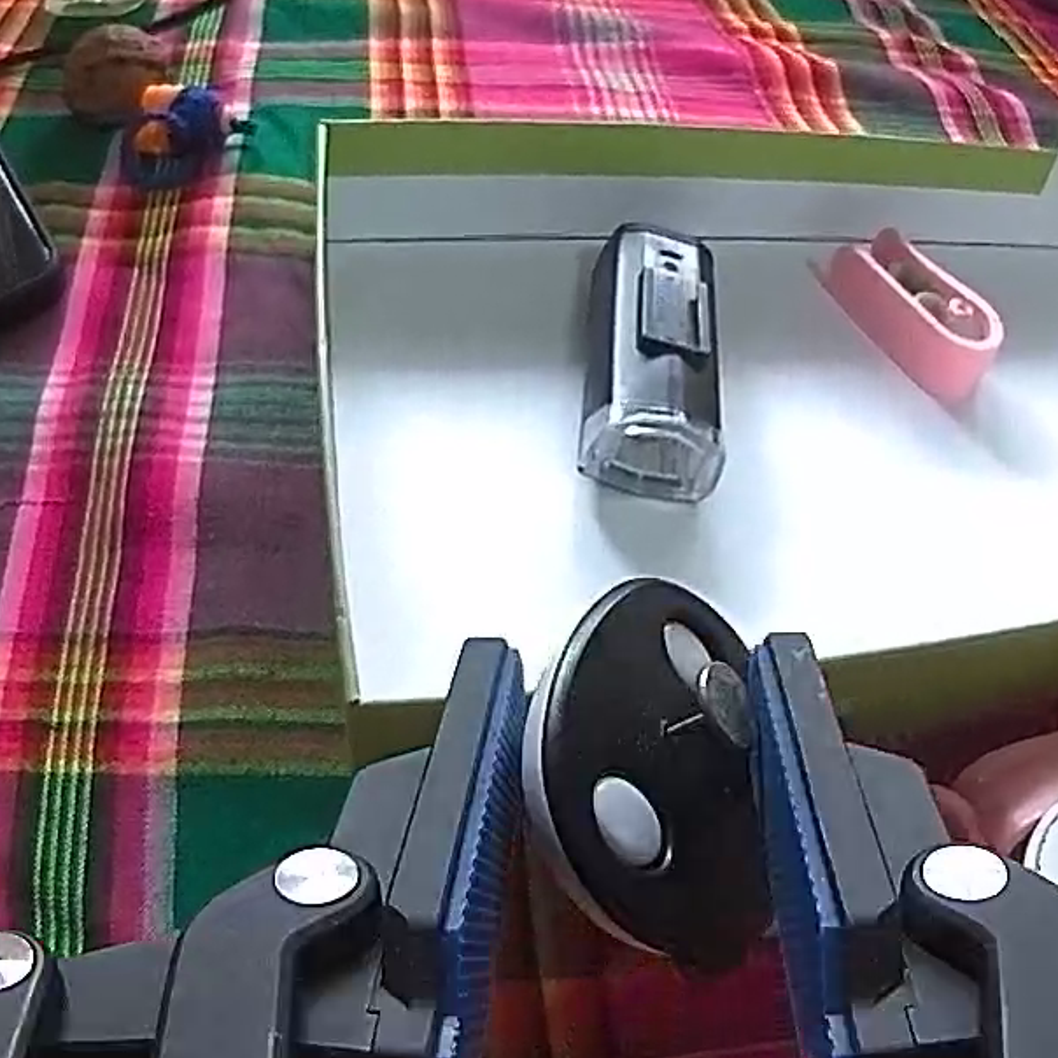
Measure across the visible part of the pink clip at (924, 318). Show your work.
Actual span ≈ 4.7 cm
Edge pixels: (844, 247), (985, 373)
Apparent span = √((985 - 844)² + (373 - 247)²) = 189 px
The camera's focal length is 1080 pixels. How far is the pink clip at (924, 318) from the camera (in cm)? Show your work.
Depth = focal length × actual span / apparent span = 1080 × 4.7 / 189 = 26.9 cm
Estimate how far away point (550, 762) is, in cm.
10.4
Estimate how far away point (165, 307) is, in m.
0.234
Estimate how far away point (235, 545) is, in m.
0.192
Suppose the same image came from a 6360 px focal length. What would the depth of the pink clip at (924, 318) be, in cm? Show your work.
Depth = focal length × actual span / apparent span = 6360 × 4.7 / 189 = 158.2 cm
